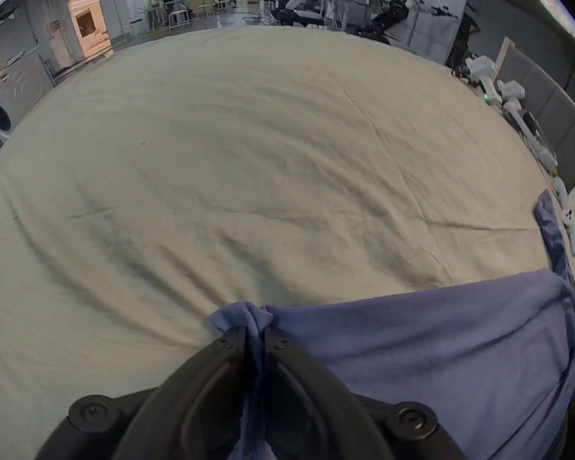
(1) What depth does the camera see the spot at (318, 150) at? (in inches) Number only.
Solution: 6.0
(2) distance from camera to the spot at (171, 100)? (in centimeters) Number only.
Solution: 18.2
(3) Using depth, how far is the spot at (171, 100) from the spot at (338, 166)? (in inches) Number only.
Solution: 7.4
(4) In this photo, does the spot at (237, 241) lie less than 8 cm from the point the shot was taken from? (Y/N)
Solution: N
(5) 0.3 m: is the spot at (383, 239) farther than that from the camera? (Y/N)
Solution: N
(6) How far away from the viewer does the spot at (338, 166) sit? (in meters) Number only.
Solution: 0.145
